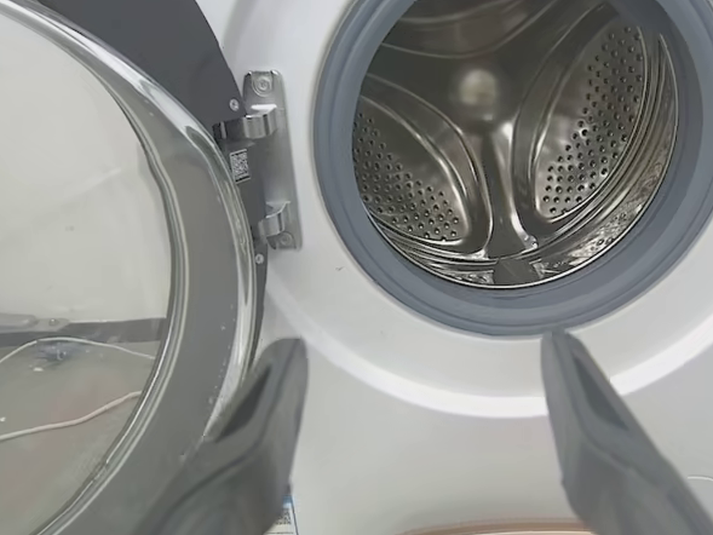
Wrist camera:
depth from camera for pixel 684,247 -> 19.3 inches
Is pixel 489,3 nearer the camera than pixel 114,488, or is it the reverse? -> pixel 114,488
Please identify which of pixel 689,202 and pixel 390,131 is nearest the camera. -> pixel 689,202
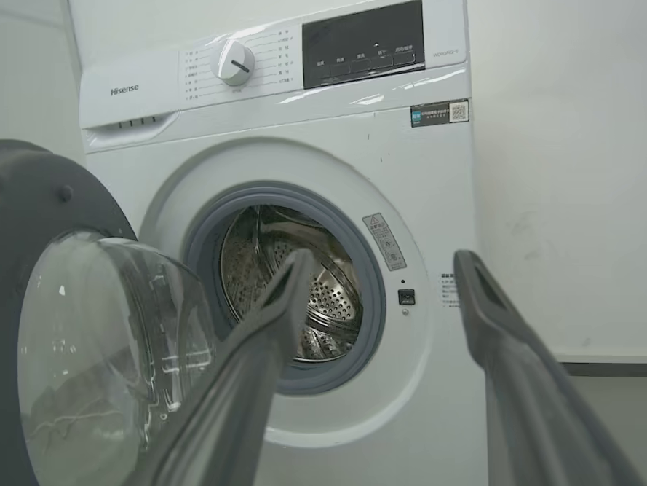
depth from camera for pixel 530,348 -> 2.7 inches
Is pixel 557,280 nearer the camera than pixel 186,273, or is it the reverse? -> pixel 186,273
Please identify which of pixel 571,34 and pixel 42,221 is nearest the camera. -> pixel 42,221
